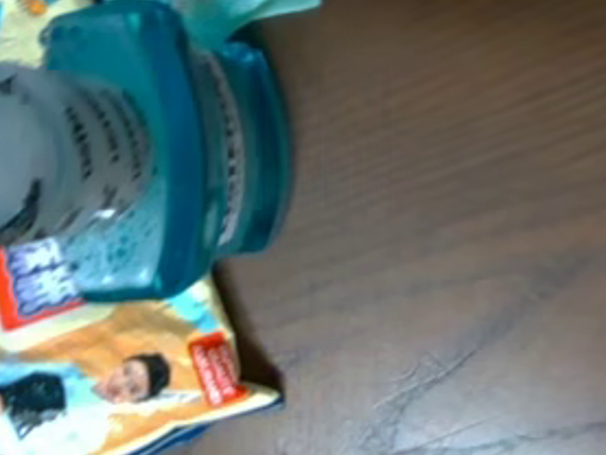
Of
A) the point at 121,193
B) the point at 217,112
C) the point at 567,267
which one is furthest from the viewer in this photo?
the point at 567,267

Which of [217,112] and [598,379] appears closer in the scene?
[217,112]

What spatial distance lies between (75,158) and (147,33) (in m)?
0.053

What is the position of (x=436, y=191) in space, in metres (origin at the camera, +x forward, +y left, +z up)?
(0.275, -0.050, 0.014)

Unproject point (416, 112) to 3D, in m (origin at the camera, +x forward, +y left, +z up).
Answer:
(0.274, -0.043, 0.044)

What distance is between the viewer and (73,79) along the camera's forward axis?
0.122 m

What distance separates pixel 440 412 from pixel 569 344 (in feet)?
0.179

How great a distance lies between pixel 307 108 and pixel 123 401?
0.131 metres

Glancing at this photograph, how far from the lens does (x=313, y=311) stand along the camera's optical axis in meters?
0.286

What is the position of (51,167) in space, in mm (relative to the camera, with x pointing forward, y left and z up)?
(110, 40, 10)

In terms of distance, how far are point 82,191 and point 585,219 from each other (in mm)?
207

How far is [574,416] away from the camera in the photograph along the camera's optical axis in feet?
0.902

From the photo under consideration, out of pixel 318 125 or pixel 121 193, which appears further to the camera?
pixel 318 125

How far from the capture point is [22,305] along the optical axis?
263 millimetres

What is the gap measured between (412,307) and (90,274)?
0.506 feet

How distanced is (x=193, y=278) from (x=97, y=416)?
0.117 metres

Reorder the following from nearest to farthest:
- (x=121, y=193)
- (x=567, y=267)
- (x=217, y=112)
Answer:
(x=121, y=193) → (x=217, y=112) → (x=567, y=267)

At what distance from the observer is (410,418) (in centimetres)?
28.4

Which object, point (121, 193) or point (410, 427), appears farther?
point (410, 427)

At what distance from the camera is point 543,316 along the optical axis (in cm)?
27.3

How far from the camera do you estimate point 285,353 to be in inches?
11.40

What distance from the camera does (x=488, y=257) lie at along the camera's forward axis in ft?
0.900

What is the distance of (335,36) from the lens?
0.276 meters
